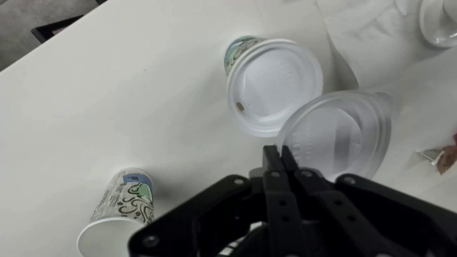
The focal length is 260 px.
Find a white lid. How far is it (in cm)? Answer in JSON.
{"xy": [275, 81], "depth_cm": 25.2}
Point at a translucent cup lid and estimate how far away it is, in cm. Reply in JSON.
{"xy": [315, 130], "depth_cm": 18.6}
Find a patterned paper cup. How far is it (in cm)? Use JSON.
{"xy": [124, 210], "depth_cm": 28.6}
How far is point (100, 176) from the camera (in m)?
0.39
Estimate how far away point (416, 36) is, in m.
0.37
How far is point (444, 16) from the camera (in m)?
0.35
